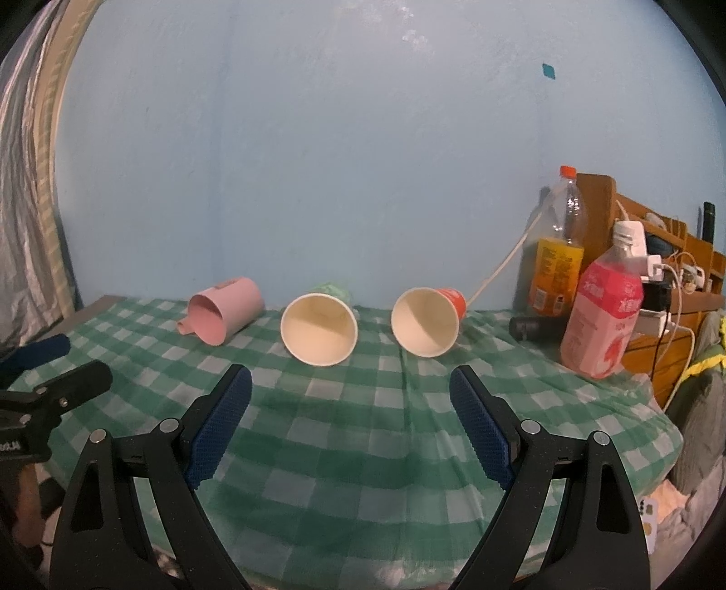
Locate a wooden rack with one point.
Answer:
(596, 208)

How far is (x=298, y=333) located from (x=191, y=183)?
1.079ft

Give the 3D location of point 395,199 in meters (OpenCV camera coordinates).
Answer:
(0.067, -0.145, 0.406)

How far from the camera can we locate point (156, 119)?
1.156ft

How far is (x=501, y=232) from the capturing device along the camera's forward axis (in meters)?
0.42

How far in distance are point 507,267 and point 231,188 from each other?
1.598 feet

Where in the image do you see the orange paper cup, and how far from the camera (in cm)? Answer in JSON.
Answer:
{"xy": [429, 320], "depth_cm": 37.4}

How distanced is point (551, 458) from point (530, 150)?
19.40 inches

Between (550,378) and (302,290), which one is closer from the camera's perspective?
(550,378)

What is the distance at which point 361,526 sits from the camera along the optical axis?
5.44 inches

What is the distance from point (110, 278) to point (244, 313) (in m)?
0.43

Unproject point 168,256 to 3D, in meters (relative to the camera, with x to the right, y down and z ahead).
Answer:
(-0.348, -0.073, 0.447)

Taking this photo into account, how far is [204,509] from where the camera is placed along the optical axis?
0.439 ft

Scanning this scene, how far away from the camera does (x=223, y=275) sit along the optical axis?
1.501 feet

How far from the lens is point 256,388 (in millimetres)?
271

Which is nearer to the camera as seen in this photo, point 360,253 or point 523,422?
point 523,422

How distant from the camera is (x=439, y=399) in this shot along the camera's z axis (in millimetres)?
261

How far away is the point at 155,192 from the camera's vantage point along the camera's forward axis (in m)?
0.40

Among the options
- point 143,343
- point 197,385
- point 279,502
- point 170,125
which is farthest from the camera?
point 170,125
